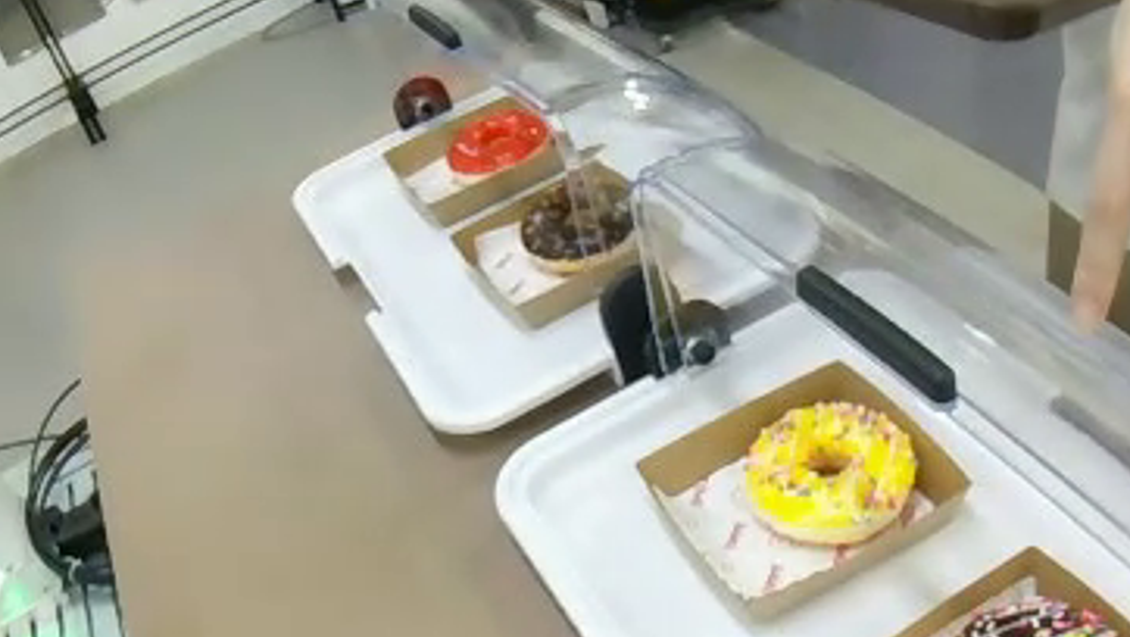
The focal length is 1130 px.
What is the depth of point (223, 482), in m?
0.799
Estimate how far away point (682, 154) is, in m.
0.592
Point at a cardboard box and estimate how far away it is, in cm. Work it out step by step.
Location: (688, 479)
Opposite edges: (691, 549), (919, 424)
Size in pixels = sqrt((919 - 691)^2 + (549 - 424)^2) = 260 px
Physical size ≈ 14.6 cm
Depth = focal length * physical size / size in pixels = 1130 * 14.6 / 260 = 63.5 cm
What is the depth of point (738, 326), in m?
0.730
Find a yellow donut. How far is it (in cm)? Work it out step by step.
Location: (835, 463)
Opposite edges: (747, 474), (916, 474)
Size in pixels = 916 - 747 = 169 px
Physical size ≈ 9.2 cm
Depth = focal length * physical size / size in pixels = 1130 * 9.2 / 169 = 61.5 cm
